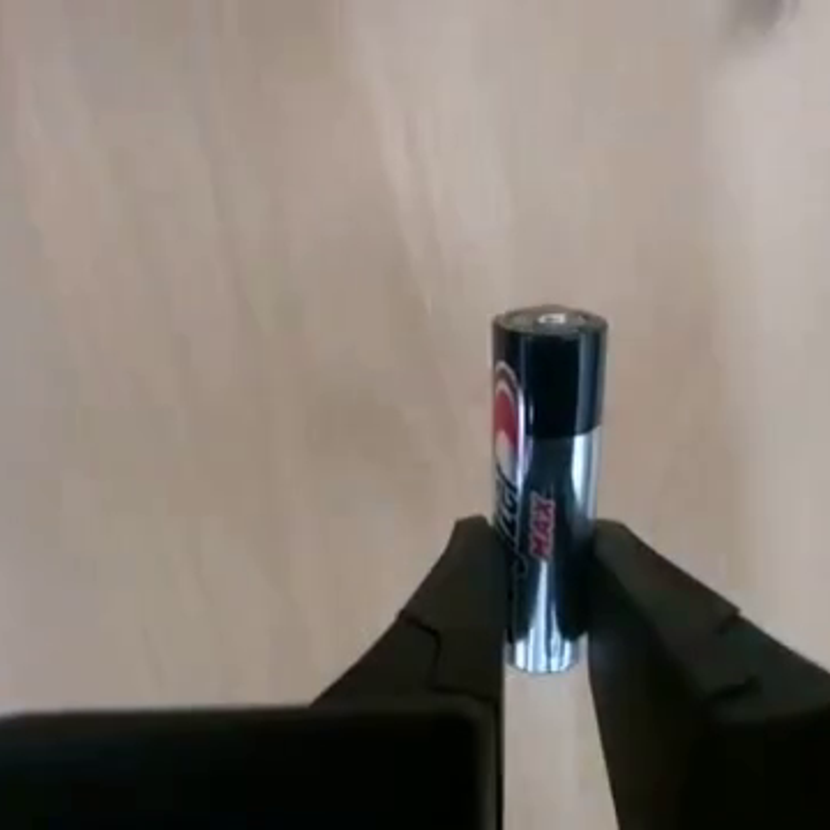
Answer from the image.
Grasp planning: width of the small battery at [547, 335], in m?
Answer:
Approx. 0.013 meters.
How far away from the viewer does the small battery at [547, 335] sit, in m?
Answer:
Approx. 0.084 meters.
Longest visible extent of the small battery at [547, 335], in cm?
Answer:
Approx. 4.9 centimeters.
